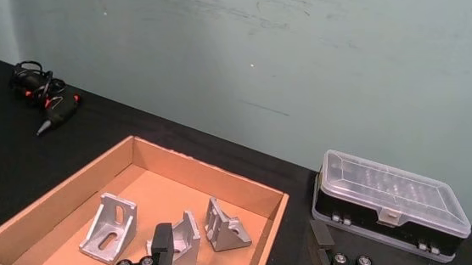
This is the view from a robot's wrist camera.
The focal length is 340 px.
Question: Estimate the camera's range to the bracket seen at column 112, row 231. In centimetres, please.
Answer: Approximately 31.5 centimeters

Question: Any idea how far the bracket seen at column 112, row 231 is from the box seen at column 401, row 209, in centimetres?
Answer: Approximately 30.0 centimeters

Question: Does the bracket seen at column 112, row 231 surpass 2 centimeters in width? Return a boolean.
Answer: True

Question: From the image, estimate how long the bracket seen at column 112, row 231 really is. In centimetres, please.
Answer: Approximately 5.6 centimeters

